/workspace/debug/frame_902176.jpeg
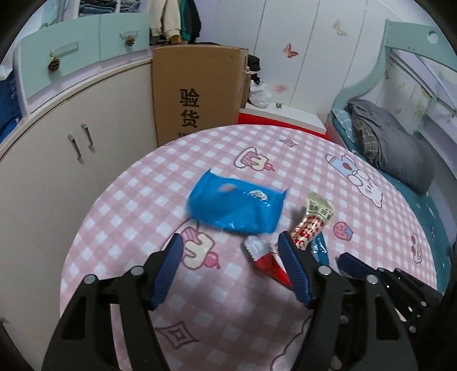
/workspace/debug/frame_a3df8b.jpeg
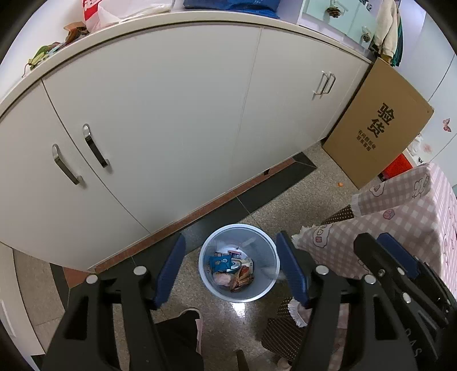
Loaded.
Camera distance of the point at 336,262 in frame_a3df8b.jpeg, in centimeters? 34.9 cm.
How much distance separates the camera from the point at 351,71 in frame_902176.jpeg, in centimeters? 94.9 cm.
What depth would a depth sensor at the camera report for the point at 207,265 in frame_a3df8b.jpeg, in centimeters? 63.0 cm.
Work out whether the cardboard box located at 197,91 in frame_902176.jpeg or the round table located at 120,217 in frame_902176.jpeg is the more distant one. The cardboard box.
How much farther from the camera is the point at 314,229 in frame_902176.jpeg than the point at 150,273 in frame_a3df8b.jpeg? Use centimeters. 7.2 cm.
